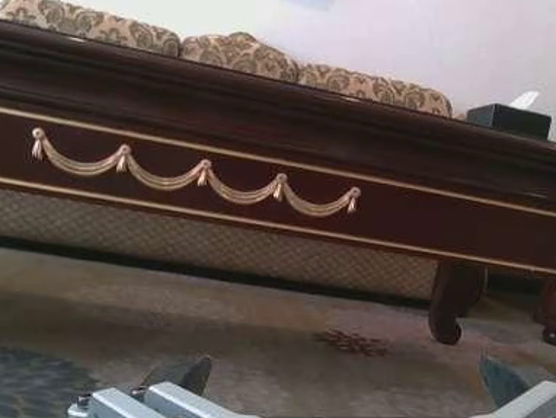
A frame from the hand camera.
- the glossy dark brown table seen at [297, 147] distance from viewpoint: 2.7 ft
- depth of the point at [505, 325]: 6.7 ft
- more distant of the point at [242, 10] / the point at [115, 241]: the point at [242, 10]
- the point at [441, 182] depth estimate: 2.8 ft
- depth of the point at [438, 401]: 3.6 ft
